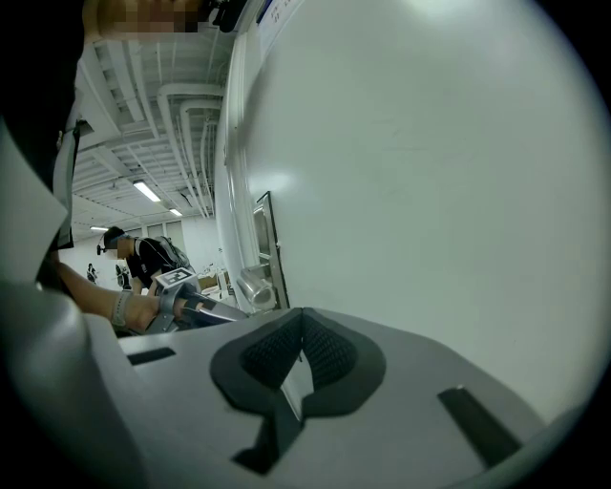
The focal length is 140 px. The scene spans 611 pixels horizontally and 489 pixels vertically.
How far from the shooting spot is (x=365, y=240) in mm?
99

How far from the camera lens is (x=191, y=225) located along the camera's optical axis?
3590mm

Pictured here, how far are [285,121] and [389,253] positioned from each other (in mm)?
189

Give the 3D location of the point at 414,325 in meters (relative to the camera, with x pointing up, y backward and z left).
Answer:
(-0.055, -0.074, -0.071)

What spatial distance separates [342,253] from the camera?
120mm

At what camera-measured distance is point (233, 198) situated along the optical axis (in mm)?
374

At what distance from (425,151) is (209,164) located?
2.564 m

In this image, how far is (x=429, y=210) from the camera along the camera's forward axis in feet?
0.204

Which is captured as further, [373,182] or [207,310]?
[207,310]

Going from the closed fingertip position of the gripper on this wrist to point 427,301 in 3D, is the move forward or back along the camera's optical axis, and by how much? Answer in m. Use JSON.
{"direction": "back", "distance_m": 0.039}

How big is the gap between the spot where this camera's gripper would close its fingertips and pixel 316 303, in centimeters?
6.6

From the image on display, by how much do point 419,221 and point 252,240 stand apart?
338mm

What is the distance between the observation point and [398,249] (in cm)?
8.1

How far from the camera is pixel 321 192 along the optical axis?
0.128m

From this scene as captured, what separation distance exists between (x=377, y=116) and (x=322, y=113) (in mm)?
59

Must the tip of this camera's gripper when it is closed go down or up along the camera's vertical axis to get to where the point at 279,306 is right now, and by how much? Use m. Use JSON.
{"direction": "down", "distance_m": 0.059}

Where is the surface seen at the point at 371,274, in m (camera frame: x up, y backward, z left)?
(-0.025, -0.100, -0.048)

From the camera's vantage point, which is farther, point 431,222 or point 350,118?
point 350,118

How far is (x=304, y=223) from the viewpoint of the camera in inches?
6.25

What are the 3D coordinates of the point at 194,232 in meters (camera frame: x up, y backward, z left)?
(0.250, -3.620, 3.273)

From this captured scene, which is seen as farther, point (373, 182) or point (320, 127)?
point (320, 127)

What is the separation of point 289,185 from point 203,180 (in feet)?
9.484

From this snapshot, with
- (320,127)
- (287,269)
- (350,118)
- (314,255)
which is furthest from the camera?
(287,269)

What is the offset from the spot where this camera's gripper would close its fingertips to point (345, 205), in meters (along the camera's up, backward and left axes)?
(0.080, -0.002, -0.037)

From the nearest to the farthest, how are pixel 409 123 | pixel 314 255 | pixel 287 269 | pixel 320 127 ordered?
pixel 409 123
pixel 320 127
pixel 314 255
pixel 287 269

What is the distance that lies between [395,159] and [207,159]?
242.4 cm

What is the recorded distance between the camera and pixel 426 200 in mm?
62
